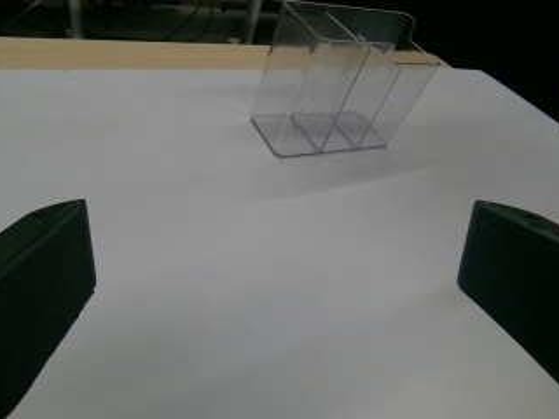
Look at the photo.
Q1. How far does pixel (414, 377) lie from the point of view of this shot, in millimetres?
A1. I'd estimate 213 millimetres.

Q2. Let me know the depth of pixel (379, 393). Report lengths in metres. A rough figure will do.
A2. Depth: 0.20 metres.

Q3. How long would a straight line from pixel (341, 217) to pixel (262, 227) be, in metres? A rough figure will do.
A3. About 0.06 metres, straight-line.

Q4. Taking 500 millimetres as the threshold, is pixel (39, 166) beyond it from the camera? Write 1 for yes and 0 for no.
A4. 0

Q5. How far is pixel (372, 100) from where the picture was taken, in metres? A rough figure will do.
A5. Roughly 0.31 metres.

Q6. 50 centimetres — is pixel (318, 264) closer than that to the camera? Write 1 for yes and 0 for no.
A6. 1

